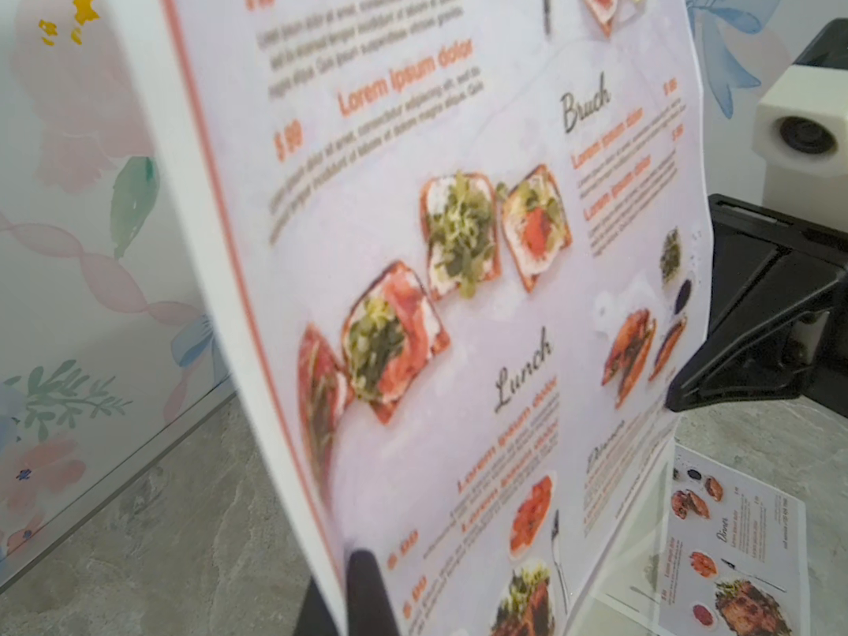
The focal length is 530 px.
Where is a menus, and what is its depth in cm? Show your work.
Position in the image: (734, 576)
Edge pixels: (657, 590), (808, 584)
Size in the image = sqrt((808 - 657)^2 + (590 - 584)^2) = 151 px
Real size: about 14.7 cm
Depth = focal length * real size / size in the image = 530 * 14.7 / 151 = 51.6 cm
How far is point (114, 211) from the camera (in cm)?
46.6
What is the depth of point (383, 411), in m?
0.096
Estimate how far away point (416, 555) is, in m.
0.104
